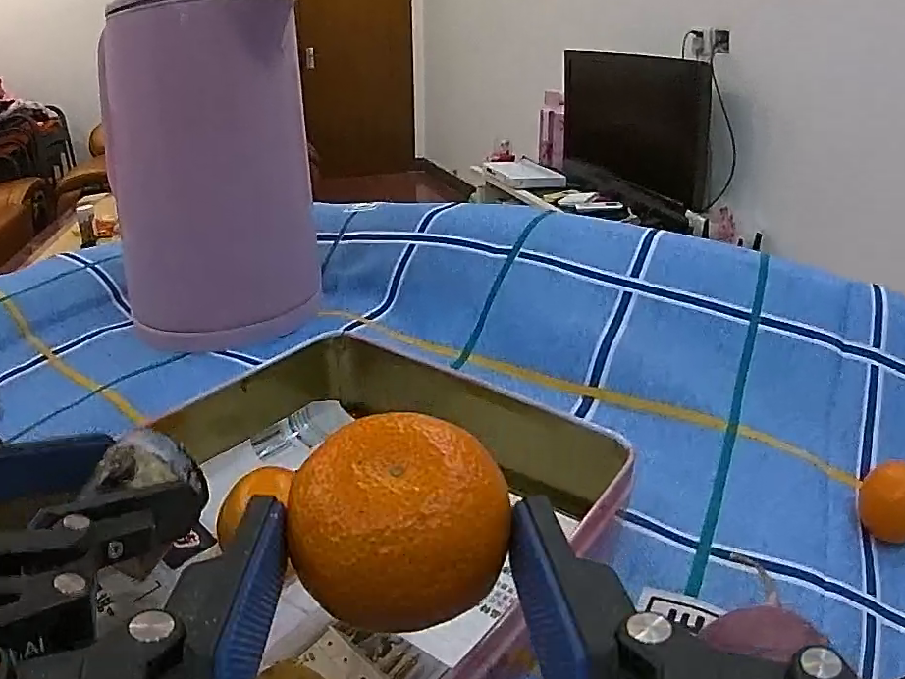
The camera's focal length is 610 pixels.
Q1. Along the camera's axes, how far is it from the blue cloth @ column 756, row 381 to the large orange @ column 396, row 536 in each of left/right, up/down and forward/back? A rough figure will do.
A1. left by 19 centimetres; down by 2 centimetres; back by 17 centimetres

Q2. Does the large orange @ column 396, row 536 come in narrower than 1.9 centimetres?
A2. no

